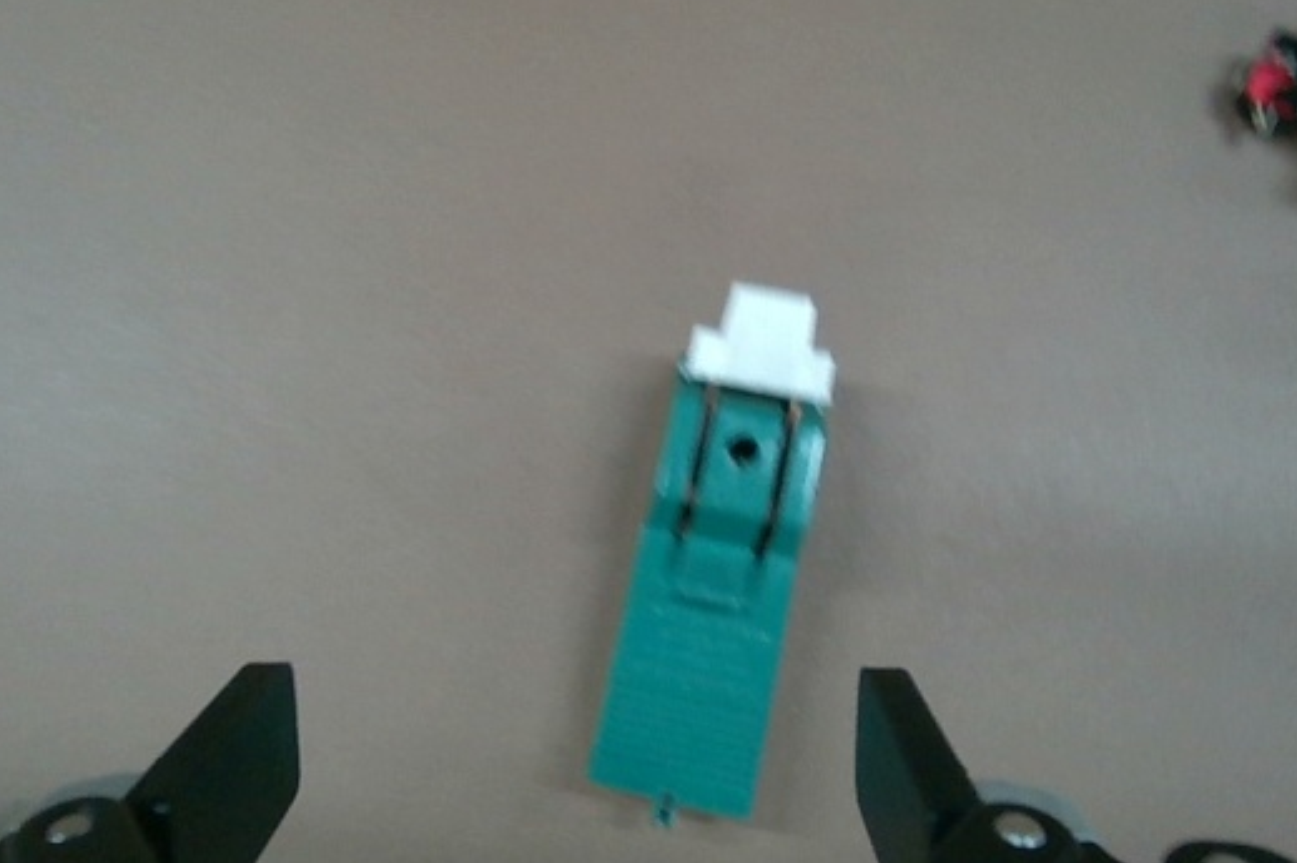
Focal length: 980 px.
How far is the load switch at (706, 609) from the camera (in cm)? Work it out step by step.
Physical size ~ 14.1 cm
Opposite edges: (663, 821), (771, 290)
Size in the image = sqrt((771 - 663)**2 + (821 - 290)**2) = 542 px
Depth = focal length * physical size / size in the image = 980 * 14.1 / 542 = 25.5 cm
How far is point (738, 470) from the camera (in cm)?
25.1
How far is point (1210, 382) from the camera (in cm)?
30.9
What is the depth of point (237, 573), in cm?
28.9
